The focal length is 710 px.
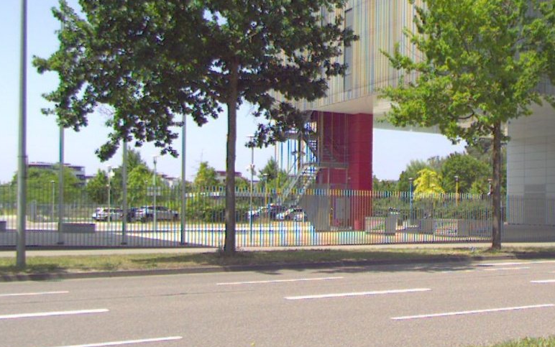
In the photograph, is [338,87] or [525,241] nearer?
[525,241]

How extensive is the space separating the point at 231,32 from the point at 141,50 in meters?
2.76

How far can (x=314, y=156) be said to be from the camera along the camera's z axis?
1682 inches

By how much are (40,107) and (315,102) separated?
2438 centimetres

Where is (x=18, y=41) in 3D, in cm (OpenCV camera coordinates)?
(-604, -297, 1743)

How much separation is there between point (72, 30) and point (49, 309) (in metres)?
10.2

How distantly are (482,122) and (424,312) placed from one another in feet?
58.4

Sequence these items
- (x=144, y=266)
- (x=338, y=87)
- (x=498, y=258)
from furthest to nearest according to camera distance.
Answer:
(x=338, y=87), (x=498, y=258), (x=144, y=266)

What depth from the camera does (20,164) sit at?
17462 millimetres

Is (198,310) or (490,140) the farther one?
(490,140)

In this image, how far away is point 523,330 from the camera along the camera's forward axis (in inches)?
301

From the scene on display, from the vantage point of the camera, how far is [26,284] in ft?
44.7

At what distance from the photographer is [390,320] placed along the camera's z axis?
27.8ft

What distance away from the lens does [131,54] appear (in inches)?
706

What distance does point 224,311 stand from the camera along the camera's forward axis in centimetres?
949

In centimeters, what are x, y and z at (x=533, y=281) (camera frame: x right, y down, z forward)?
(494, 200, 1322)

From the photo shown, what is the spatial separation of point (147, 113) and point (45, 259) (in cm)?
617

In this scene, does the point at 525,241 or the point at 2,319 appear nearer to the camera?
the point at 2,319

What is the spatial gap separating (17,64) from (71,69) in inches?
51.2

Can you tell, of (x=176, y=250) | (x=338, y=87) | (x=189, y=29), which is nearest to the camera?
(x=189, y=29)

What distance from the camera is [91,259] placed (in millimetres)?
17734

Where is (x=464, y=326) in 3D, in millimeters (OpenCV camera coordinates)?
(2150, 1687, 7901)

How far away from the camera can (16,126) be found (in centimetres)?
1741
